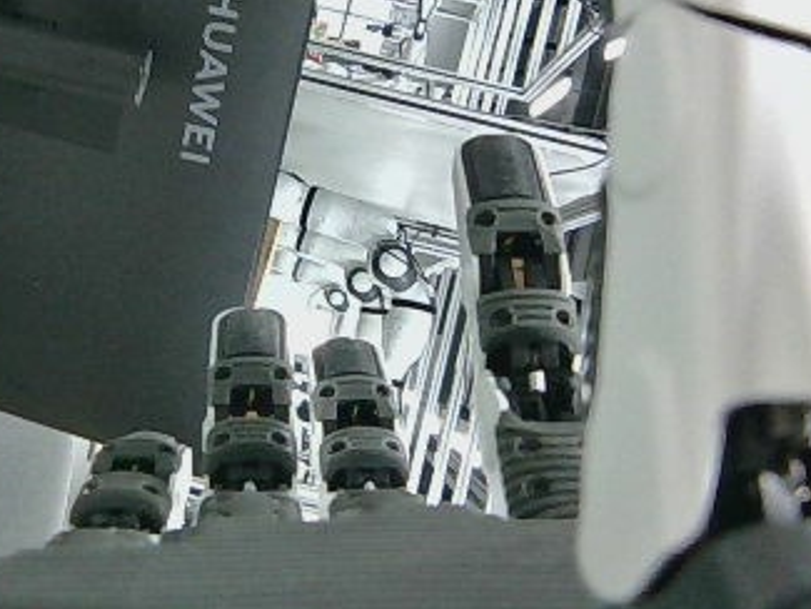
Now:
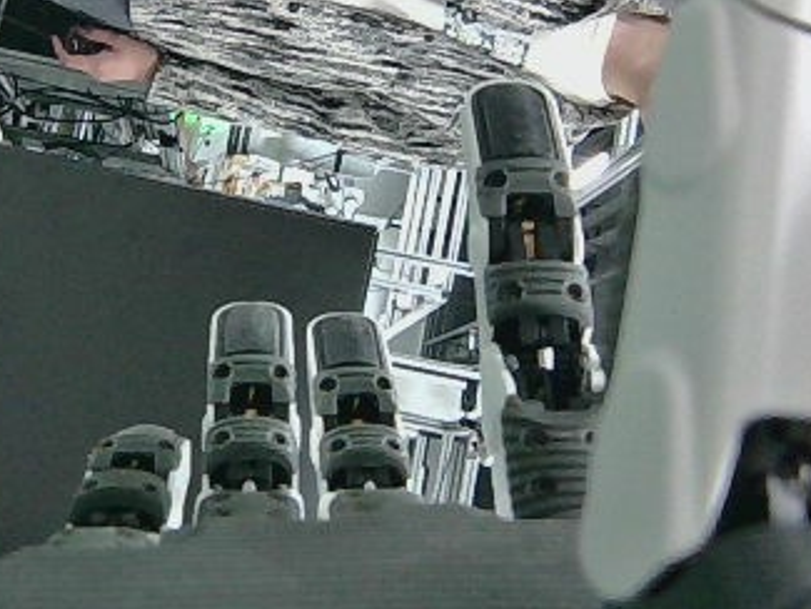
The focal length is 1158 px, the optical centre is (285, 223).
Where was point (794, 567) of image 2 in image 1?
on the gripper
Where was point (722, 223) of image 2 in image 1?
moved
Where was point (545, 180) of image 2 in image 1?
moved
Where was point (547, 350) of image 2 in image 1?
moved
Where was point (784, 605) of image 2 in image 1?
on the gripper
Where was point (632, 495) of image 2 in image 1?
on the gripper
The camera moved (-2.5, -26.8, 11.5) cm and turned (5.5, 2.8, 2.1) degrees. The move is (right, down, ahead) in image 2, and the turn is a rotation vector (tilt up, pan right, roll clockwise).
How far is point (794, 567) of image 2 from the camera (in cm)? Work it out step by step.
Match in image 1: it moves with the camera, so can't triangulate
Depth by eye: about 6.7 cm
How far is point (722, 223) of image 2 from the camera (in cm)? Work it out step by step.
Match in image 1: it moved, so can't triangulate
Depth by eye: about 7.4 cm
